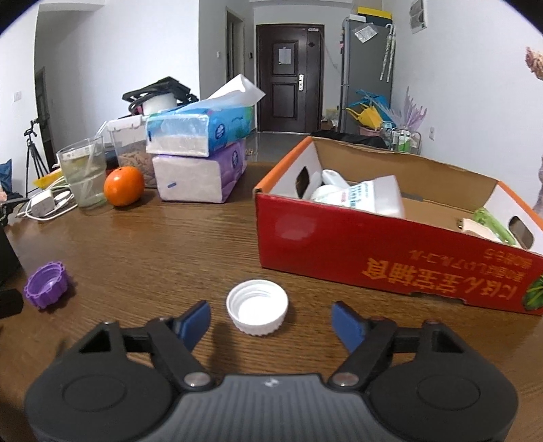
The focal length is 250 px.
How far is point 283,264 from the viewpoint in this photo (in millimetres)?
212

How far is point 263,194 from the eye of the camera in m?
0.180

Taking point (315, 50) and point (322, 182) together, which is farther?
point (315, 50)

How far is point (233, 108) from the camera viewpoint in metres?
0.306

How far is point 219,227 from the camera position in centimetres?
28.1

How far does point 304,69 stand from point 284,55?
17.46 inches

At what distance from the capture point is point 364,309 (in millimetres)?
183

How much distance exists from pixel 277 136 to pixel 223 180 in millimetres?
4135

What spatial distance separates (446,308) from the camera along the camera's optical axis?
0.579 ft

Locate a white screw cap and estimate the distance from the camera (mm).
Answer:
[257, 307], 172 mm

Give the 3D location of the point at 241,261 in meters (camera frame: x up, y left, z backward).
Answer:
(-0.015, 0.029, -0.232)

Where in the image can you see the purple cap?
(46, 284)

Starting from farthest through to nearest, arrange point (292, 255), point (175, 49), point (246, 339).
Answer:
1. point (175, 49)
2. point (292, 255)
3. point (246, 339)

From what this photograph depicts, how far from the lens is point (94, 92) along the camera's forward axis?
7.063ft

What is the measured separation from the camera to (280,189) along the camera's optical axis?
21.7 cm

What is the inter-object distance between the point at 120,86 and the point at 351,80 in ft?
8.744

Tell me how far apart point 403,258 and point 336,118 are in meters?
4.094

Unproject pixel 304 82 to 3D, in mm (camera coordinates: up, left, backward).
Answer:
(2883, -565, -3789)
